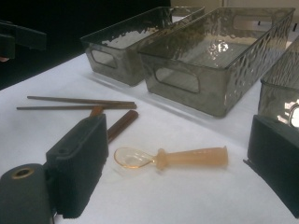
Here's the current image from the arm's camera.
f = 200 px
Input: Between the spoon at pixel (172, 157) and the spot at pixel (269, 50), how much farther out is the latter? Use centimeters.
Output: 9.0 cm.
Input: What's the z-distance of the chopsticks at pixel (98, 101) from the camera? Use centimeters.
Output: 37.0 cm.
Input: Tell me if the spot at pixel (287, 9) is nearer to the camera than 70 cm.
Output: Yes.
